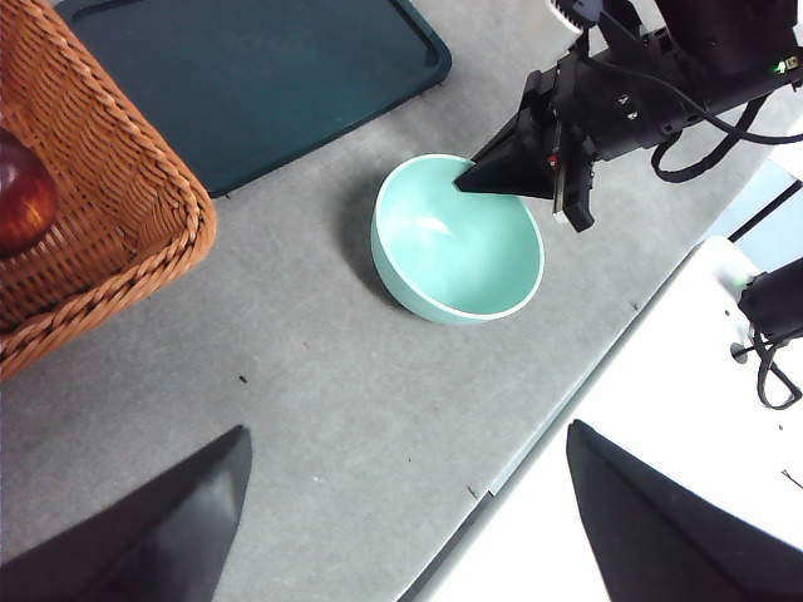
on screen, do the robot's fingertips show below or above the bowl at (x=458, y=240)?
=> Below
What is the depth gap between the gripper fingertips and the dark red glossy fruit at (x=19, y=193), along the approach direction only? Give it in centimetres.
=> Approx. 16 centimetres
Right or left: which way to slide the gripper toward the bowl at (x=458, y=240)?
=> Right
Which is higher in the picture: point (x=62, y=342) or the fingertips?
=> Point (x=62, y=342)
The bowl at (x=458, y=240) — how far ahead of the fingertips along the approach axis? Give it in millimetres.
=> Approx. 311 millimetres
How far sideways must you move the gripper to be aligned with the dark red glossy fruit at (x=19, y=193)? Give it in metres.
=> Left by 0.18 metres
